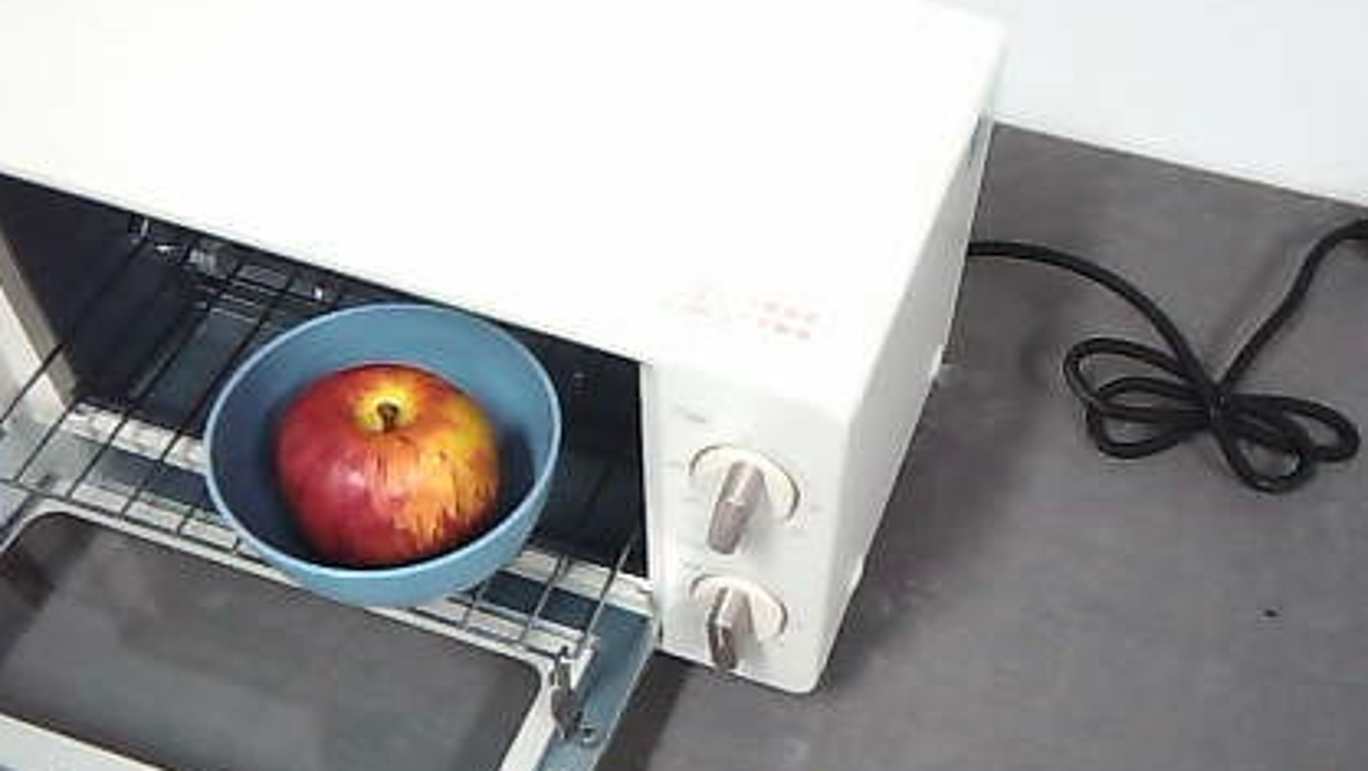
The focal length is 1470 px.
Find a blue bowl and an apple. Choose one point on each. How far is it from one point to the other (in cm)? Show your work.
Blue bowl: at (483, 359), depth ≈ 54.2 cm
Apple: at (388, 474), depth ≈ 49.1 cm
Difference in the image plane ≈ 5.0 cm
Depth difference = 54.2 − 49.1 = 5.1 cm
Total distance = √(difference in the image plane² + depth difference²) = √(5.0² + 5.1²) = 7.1 cm
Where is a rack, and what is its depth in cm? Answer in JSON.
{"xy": [106, 441], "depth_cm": 61.3}
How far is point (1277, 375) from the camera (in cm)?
74.6
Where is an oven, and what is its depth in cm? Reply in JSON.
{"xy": [267, 86], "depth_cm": 50.4}
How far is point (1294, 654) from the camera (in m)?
0.65
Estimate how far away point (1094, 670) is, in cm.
63.7
